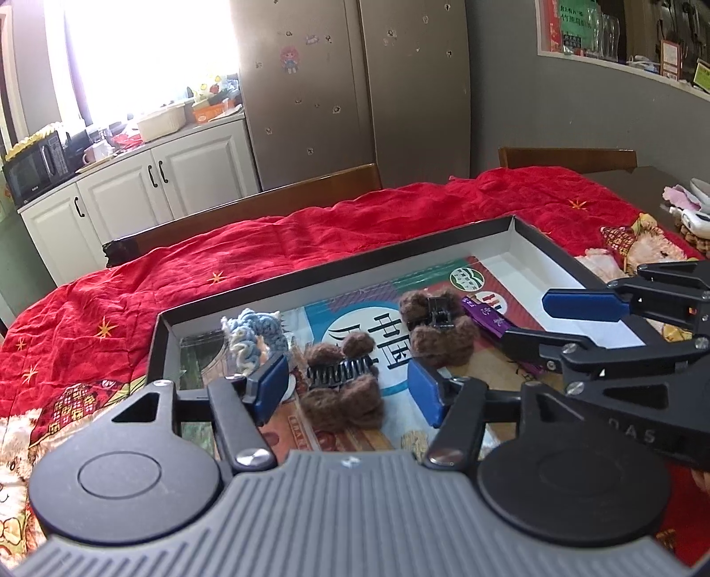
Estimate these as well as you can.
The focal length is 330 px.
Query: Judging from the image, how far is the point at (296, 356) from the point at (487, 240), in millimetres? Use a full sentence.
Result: The point at (296, 356) and the point at (487, 240) sit about 193 mm from each other.
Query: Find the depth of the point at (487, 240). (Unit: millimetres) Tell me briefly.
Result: The camera depth at the point at (487, 240) is 281 mm.
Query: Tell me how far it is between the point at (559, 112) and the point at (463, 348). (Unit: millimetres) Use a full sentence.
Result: The point at (559, 112) and the point at (463, 348) sit about 1122 mm from each other.
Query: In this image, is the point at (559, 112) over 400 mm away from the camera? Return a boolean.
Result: true
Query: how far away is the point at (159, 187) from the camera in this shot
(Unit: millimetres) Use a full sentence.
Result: The distance between the lens and the point at (159, 187) is 1315 mm.
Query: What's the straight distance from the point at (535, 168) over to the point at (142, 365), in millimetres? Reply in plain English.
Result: Straight-line distance, the point at (535, 168) to the point at (142, 365): 582 mm.
